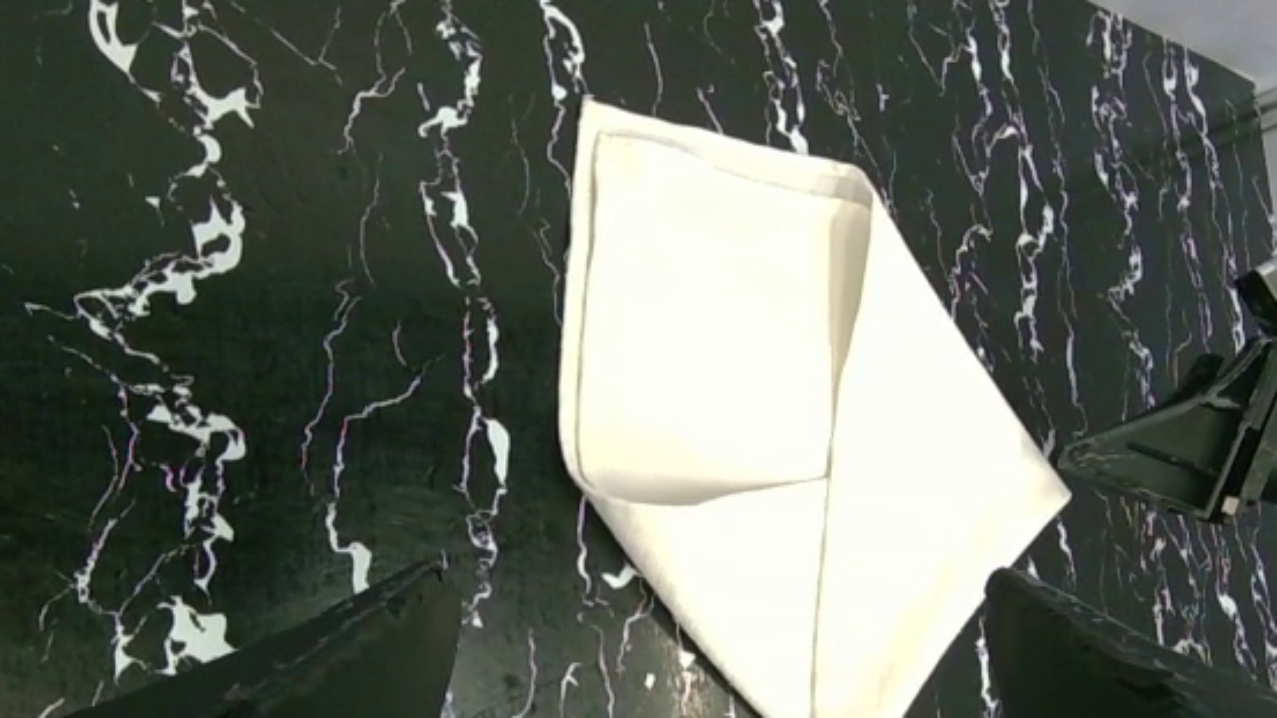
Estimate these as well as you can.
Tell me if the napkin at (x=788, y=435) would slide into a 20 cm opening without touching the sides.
no
